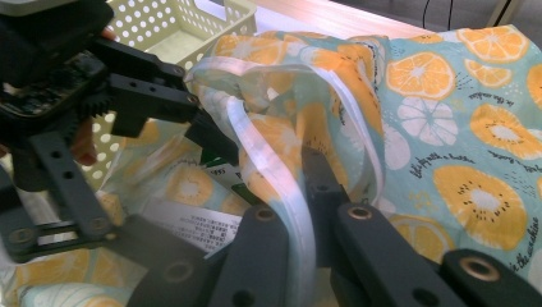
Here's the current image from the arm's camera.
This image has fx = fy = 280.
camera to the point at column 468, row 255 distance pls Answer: I'd say 57 mm.
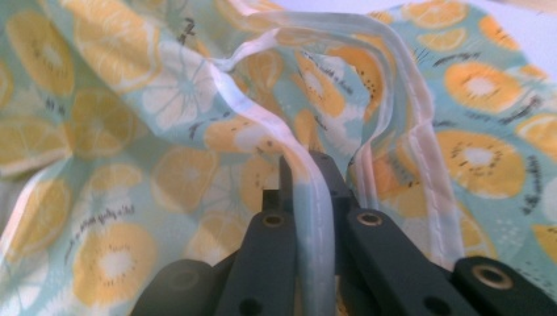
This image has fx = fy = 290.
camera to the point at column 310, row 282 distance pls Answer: I'd say 72 mm.
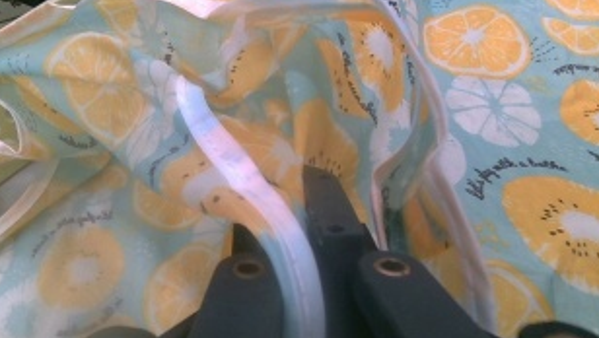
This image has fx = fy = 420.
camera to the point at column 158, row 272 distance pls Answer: I'd say 201 mm.
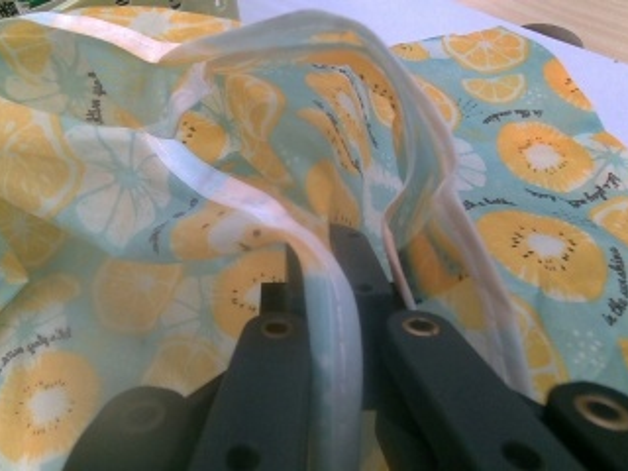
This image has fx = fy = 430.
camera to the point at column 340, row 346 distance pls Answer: I'd say 77 mm.
